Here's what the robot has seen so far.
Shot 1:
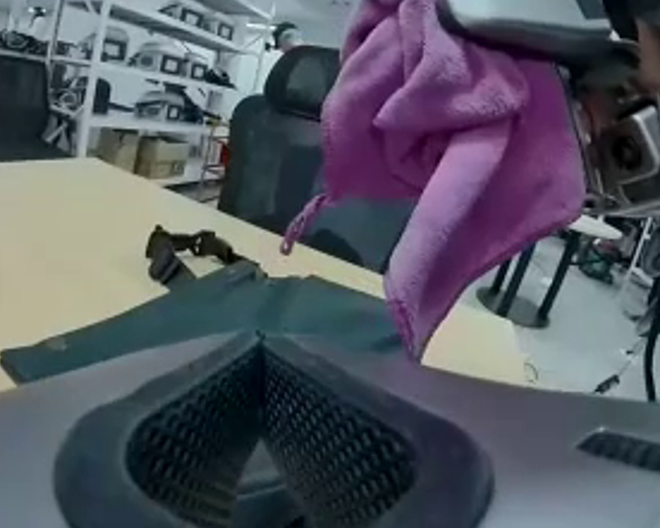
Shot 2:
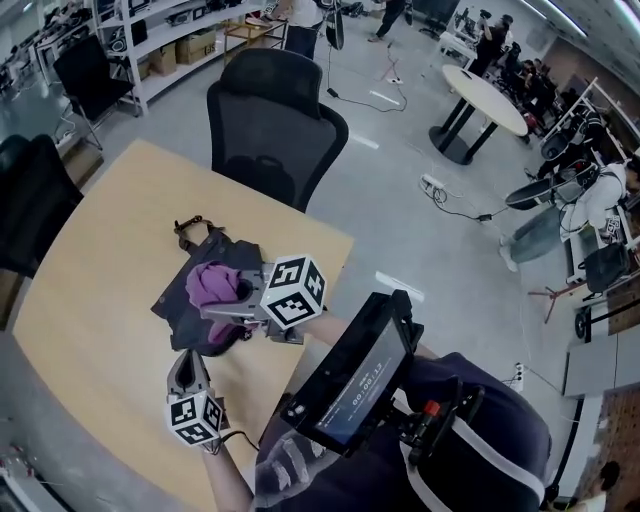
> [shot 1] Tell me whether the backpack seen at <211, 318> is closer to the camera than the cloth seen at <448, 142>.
no
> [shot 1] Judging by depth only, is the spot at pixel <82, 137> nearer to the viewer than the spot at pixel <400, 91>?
no
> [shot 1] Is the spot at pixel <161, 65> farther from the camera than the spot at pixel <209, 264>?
yes
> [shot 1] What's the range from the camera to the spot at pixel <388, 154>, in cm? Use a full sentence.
The distance between the lens and the spot at pixel <388, 154> is 15.9 cm.
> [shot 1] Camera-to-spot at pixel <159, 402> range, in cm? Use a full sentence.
The z-distance from the camera to the spot at pixel <159, 402> is 7.3 cm.
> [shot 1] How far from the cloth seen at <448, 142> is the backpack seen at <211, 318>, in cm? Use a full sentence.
As the crow flies, the backpack seen at <211, 318> to the cloth seen at <448, 142> is 28.3 cm.
